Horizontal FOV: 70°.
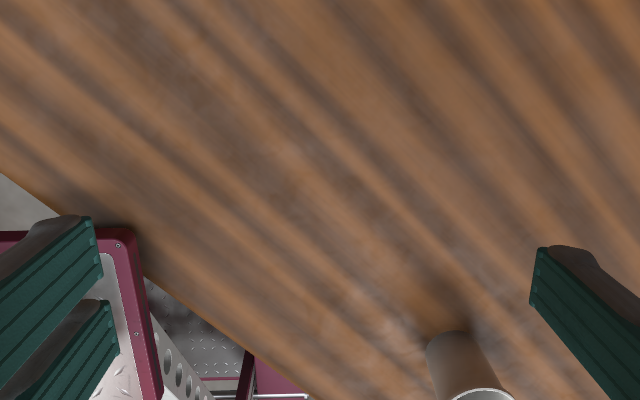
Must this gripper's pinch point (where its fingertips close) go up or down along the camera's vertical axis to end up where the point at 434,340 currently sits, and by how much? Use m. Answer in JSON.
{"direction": "down", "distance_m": 0.134}

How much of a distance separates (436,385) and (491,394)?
0.061m

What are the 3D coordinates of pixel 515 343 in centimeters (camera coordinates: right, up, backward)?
(22.1, -16.2, -51.9)

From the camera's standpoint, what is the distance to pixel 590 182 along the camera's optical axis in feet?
1.472

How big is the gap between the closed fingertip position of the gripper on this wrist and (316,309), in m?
0.380

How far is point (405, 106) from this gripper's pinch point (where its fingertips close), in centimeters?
31.7

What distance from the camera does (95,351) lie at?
122 millimetres

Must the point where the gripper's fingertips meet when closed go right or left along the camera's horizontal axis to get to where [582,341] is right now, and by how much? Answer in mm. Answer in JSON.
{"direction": "right", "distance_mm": 62}

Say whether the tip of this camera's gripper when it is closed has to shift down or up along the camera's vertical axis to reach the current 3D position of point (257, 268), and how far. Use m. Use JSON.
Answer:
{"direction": "down", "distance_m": 0.049}

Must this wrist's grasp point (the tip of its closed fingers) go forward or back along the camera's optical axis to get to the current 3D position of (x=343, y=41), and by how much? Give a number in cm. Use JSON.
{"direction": "forward", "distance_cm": 26.6}

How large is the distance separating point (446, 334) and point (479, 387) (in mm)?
88

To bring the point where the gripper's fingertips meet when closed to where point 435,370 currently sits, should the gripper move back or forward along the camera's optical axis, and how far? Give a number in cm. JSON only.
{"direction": "forward", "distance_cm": 35.0}

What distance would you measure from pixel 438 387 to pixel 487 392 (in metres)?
0.063

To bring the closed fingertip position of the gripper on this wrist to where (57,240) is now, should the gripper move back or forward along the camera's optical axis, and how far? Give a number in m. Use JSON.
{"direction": "back", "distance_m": 0.023}

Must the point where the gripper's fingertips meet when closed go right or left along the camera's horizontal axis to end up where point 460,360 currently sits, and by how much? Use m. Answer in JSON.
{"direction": "right", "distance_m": 0.143}

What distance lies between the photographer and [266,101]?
1.362ft

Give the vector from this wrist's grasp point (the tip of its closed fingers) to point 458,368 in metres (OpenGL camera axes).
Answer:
(0.138, -0.145, -0.327)

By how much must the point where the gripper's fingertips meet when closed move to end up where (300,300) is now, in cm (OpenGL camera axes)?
(-2.1, -8.5, -36.3)

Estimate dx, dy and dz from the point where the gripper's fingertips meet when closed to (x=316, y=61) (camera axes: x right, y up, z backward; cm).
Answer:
(-0.3, 14.5, -27.2)

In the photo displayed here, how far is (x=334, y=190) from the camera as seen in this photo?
0.448m
